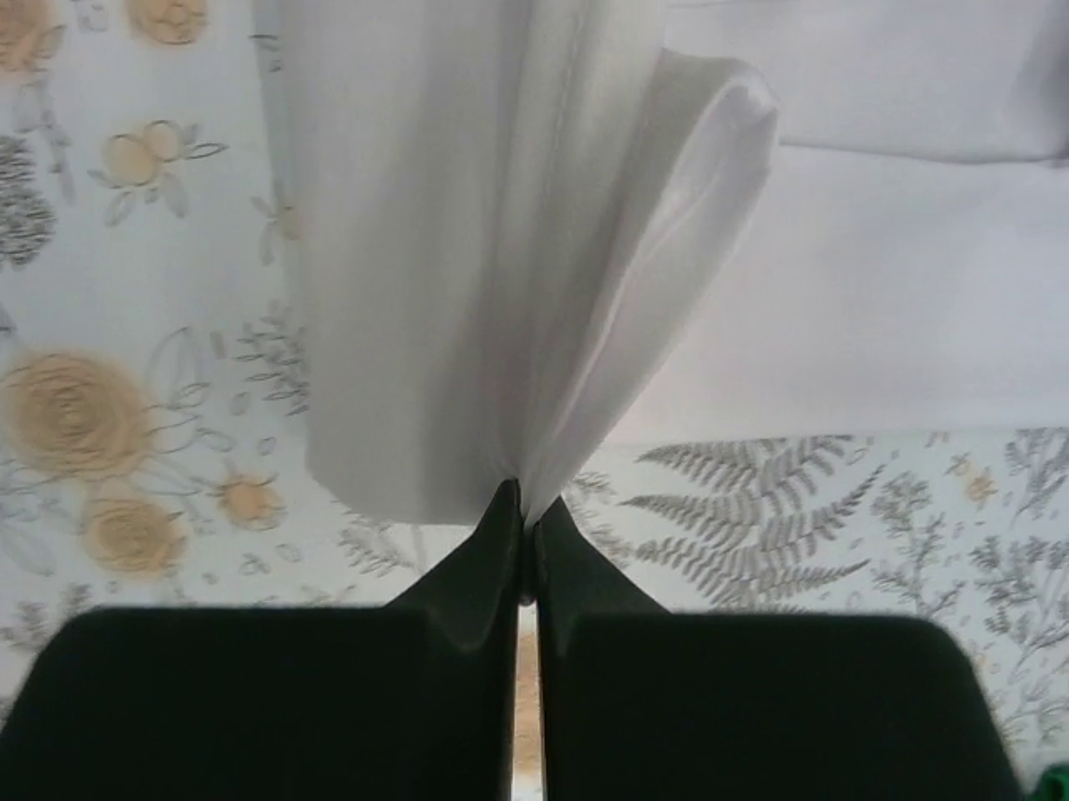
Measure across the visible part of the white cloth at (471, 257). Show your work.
Actual span ≈ 12.6 cm
Opposite edges: (304, 265), (733, 246)
Span in pixels = sqrt((733 - 304)^2 + (265 - 246)^2) = 429 px
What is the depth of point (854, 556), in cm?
26.0
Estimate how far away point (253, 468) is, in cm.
20.5
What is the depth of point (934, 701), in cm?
3.1
